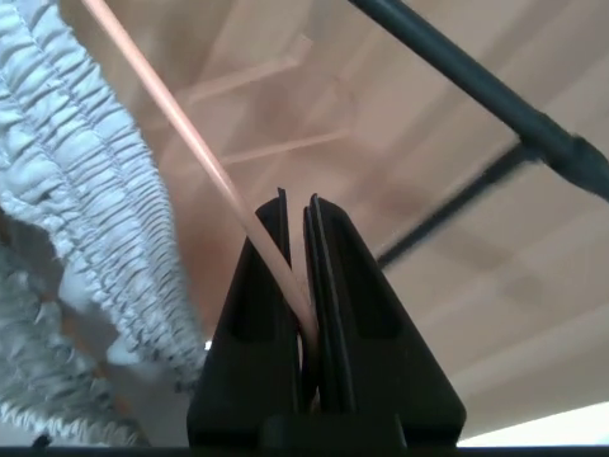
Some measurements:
So is the spot at pixel x=437, y=131 further from the camera than 30 centimetres, would you say? Return a boolean.
Answer:
True
I'd like to know which is nearer the camera: the spot at pixel x=425, y=279 or the spot at pixel x=353, y=119. Reply in plain English.
Answer:
It's the spot at pixel x=353, y=119.
Depth reading at the spot at pixel x=267, y=89? Reply in plain English.
Answer:
65.8 centimetres or so.
Judging from the image, how far is the spot at pixel x=472, y=250 from the spot at pixel x=529, y=51? Reply in plain English.
Answer:
34.7 centimetres or so.
Next, the distance between the spot at pixel x=425, y=279 and the spot at pixel x=353, y=119. Reply in plain English.
Answer:
Roughly 36.9 centimetres.
Estimate depth: the spot at pixel x=529, y=51. Reply in plain English.
Answer:
It's about 55.4 centimetres away.
What is the distance between the camera and the spot at pixel x=472, y=250? Reply in plain English.
Answer:
Around 77.3 centimetres.
Let me know whether the spot at pixel x=608, y=331 is farther from the camera than 100 centimetres. Return a boolean.
Answer:
False
